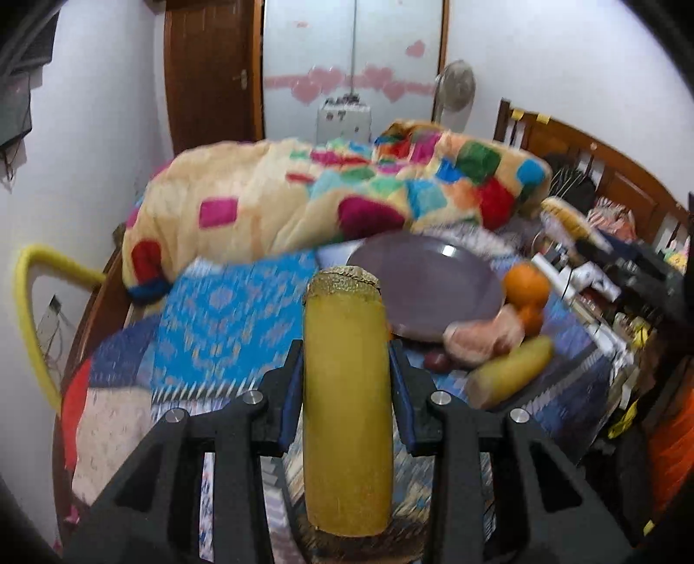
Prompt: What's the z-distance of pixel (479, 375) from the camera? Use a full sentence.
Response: From the viewpoint of this photo, pixel (479, 375) is 188 mm away.

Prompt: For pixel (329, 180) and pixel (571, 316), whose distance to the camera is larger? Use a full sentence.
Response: As for pixel (329, 180) and pixel (571, 316), the farther away is pixel (329, 180).

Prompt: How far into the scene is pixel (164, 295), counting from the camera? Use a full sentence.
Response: The camera depth at pixel (164, 295) is 530 mm.

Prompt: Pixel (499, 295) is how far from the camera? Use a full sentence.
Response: Seen from the camera, pixel (499, 295) lies at a depth of 277 mm.

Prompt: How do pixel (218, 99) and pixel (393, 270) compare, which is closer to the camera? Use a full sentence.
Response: Of pixel (218, 99) and pixel (393, 270), nearest the camera position is pixel (393, 270).

